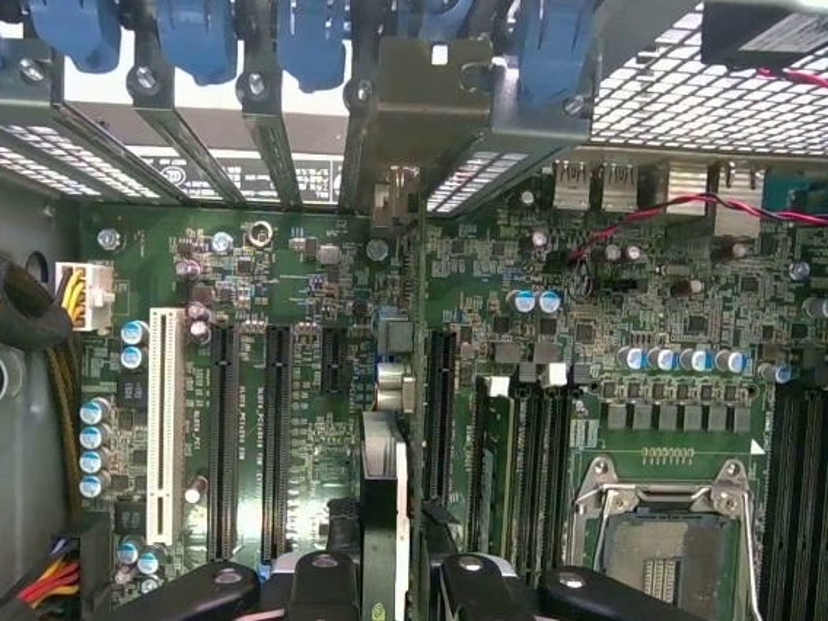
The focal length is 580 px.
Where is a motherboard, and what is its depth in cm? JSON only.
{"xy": [576, 384], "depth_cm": 21.0}
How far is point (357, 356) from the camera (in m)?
0.220
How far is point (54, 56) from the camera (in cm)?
10.3
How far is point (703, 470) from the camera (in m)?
0.231
